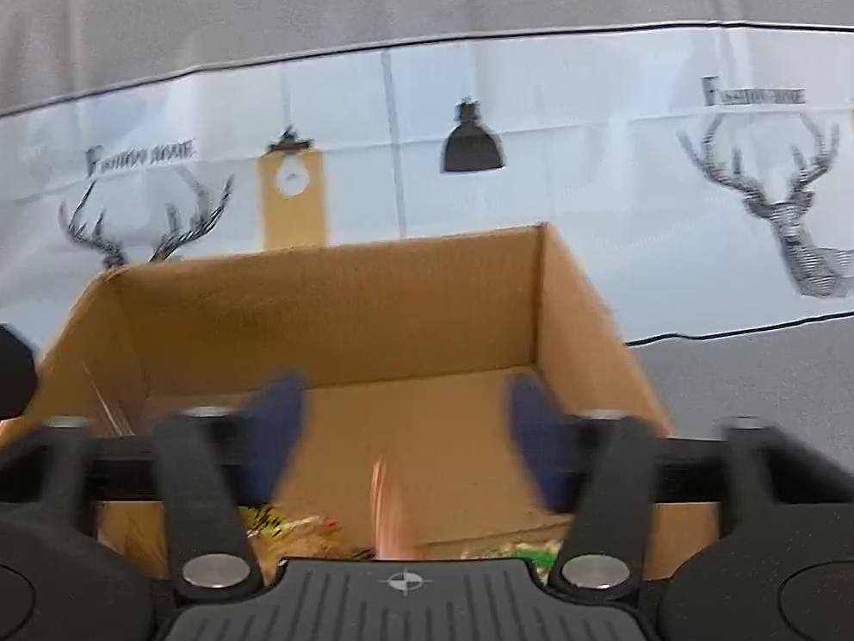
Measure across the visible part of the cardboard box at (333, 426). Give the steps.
True span ≈ 15.9 cm
Edges: (317, 248), (343, 527)
Apparent span = √((343 − 317)² + (527 − 248)²) = 280 px
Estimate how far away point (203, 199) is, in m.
0.589
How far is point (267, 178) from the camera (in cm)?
59.2
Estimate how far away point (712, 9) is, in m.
0.567
